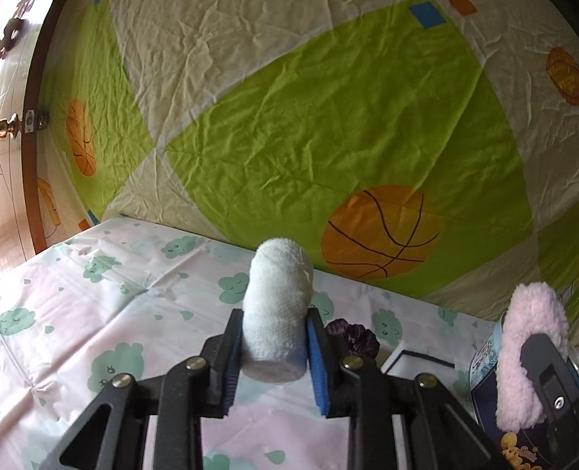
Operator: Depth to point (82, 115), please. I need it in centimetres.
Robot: Roughly 30.9 cm
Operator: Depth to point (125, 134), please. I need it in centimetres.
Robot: Roughly 30.5 cm
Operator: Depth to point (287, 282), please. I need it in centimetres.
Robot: Roughly 12.0 cm
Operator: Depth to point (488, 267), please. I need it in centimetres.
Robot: Roughly 29.0 cm
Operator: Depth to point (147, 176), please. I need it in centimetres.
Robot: Roughly 32.9 cm
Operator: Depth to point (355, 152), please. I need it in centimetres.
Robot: Roughly 25.6 cm
